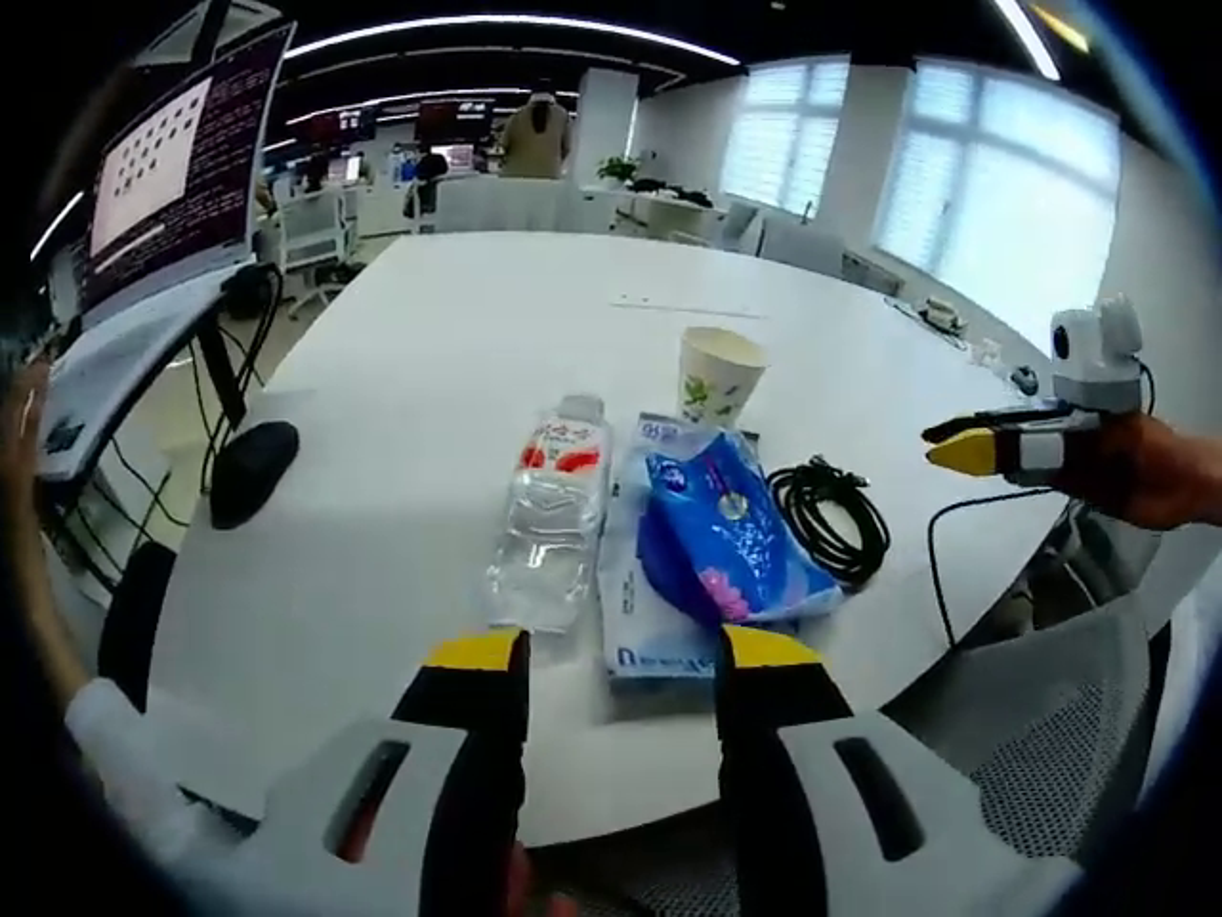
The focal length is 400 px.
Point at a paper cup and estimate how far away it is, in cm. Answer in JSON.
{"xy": [722, 363], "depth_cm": 28.8}
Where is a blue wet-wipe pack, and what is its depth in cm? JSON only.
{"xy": [718, 553], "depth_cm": 21.0}
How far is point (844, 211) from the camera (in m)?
2.343
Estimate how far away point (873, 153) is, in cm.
190.7
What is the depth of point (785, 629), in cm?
20.5
